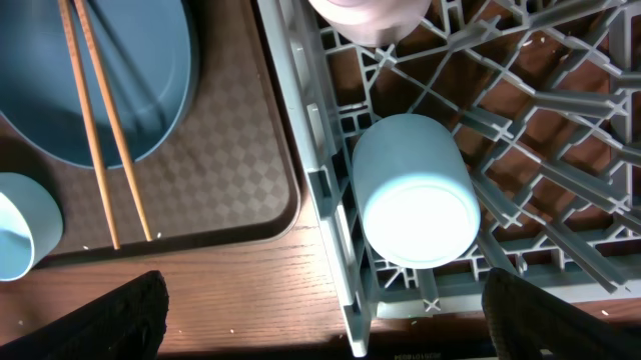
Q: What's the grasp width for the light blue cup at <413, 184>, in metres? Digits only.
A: 0.064
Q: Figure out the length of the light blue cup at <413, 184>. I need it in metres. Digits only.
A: 0.105
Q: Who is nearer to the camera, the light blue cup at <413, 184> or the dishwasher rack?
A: light blue cup
